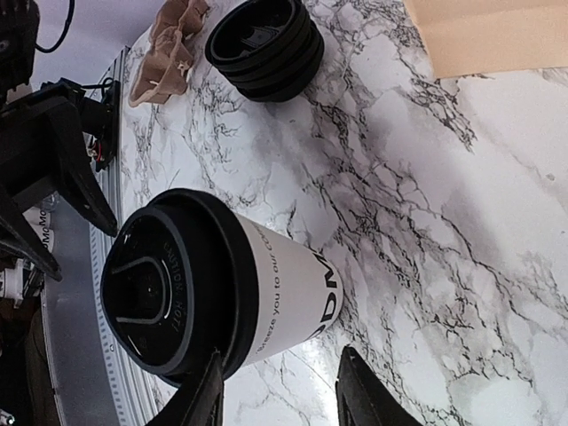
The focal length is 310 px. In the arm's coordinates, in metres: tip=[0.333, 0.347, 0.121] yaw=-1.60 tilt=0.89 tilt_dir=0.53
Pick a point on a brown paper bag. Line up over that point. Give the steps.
Brown paper bag: pixel (470, 35)
Going straight down, the gripper lands at: (372, 327)
Error right in the picture ≈ 0.097 m
Error up in the picture ≈ 0.158 m
Picture right, in the arm's axes = (cos(yaw), sin(yaw)) = (cos(-1.60), sin(-1.60)) = (-0.029, -1.000)
Picture up, in the arm's axes = (-sin(yaw), cos(yaw)) = (1.000, -0.029)
Move = error right × picture right + error up × picture up = 0.097 × (-0.029, -1.000) + 0.158 × (1.000, -0.029) = (0.155, -0.102) m
New position = tip + move = (0.333, 0.347) + (0.155, -0.102) = (0.488, 0.245) m
Length of the move = √(0.155² + (-0.102)²) = 0.186 m
Lined up before moving (within 0.02 m)? 0.186 ≥ 0.02, so no
